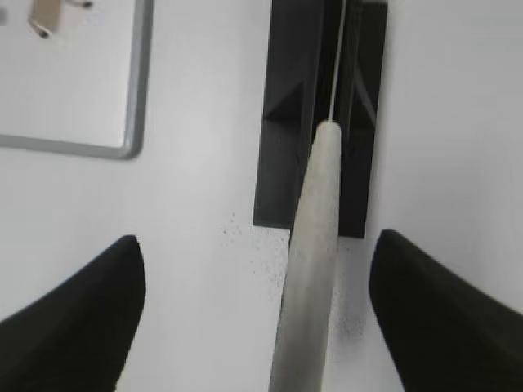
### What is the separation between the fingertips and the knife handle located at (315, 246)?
The gap is 30 millimeters.

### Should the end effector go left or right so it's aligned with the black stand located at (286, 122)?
Easy: right.

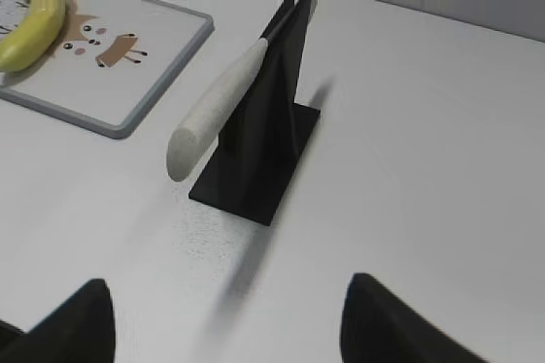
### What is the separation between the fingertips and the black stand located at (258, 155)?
The gap is 302 millimeters.

